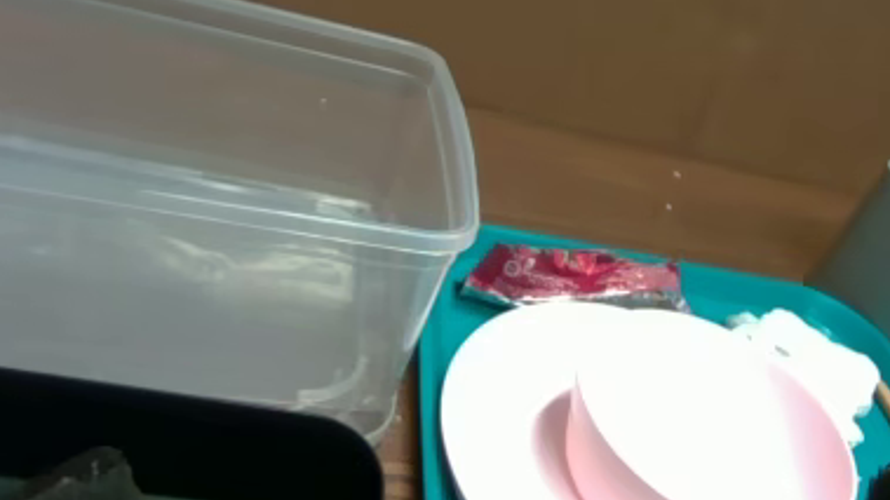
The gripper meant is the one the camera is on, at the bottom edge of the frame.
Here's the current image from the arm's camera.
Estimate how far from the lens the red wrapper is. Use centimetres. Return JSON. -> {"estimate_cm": 39.9}
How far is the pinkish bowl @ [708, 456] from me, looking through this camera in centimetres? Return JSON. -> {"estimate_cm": 34.5}
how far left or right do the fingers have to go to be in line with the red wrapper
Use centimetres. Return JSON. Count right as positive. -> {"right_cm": 1.2}
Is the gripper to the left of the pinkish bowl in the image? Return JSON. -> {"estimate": true}
